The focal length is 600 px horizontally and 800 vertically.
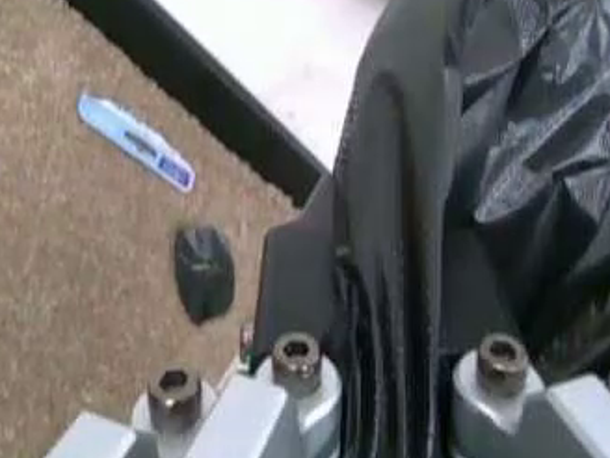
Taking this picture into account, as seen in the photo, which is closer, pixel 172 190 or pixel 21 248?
pixel 21 248

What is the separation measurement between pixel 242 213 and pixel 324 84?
0.387 feet

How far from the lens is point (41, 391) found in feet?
1.27

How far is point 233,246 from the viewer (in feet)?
1.78

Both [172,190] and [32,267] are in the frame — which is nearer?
[32,267]

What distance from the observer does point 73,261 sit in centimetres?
42.5

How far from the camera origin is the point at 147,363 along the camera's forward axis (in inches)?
17.69

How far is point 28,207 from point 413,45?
0.36m

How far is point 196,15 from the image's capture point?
0.48 m

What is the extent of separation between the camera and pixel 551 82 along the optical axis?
0.14 m

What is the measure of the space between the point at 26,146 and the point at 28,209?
3.5 cm

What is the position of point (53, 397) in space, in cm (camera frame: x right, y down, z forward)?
(-16.2, 8.1, 39.1)

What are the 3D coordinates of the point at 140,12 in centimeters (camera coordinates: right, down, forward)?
(-13.0, -12.8, 47.5)

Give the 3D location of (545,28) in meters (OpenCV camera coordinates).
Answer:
(0.054, -0.034, 0.134)

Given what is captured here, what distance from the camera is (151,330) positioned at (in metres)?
0.46

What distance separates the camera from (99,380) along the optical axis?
0.42 metres

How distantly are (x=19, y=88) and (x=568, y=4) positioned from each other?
1.281 ft

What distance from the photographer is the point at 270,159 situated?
57.7 centimetres

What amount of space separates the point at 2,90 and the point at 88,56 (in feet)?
0.25

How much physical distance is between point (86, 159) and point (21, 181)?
0.175 ft
